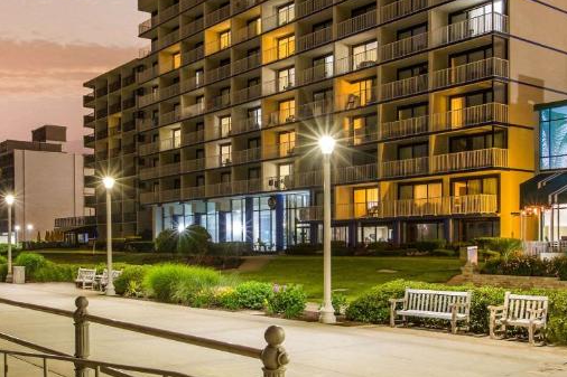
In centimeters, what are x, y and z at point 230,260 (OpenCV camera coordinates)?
(-308, 405, 4197)

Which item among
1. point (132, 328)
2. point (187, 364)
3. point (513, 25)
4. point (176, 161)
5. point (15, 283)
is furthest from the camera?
point (176, 161)

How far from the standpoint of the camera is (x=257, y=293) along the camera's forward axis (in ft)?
62.8

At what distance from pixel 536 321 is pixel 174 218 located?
206ft

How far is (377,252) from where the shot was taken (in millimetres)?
42257

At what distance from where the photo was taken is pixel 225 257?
138 ft

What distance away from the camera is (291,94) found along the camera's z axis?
5810 centimetres

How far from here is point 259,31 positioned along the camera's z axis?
61458 millimetres

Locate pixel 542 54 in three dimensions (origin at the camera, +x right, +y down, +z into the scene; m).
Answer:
(15.53, -8.16, 45.48)

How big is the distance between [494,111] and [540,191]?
5106 millimetres

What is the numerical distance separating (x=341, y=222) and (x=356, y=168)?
3925 mm

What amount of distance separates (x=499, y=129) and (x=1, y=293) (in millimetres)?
29483

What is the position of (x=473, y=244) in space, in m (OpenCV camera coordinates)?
(9.62, 2.81, 38.98)

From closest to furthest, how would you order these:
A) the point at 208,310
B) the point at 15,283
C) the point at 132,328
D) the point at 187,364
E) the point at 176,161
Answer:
the point at 132,328
the point at 187,364
the point at 208,310
the point at 15,283
the point at 176,161

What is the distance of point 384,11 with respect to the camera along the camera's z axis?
49.7m

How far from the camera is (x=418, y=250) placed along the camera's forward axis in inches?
1591

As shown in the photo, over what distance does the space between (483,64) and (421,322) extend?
98.8 ft

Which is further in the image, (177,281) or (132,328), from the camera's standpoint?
(177,281)

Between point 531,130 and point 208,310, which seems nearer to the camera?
point 208,310

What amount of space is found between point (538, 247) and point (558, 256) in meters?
6.53

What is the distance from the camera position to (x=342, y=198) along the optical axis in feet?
173

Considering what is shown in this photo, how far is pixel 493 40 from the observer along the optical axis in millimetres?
43095

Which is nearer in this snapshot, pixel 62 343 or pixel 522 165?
pixel 62 343
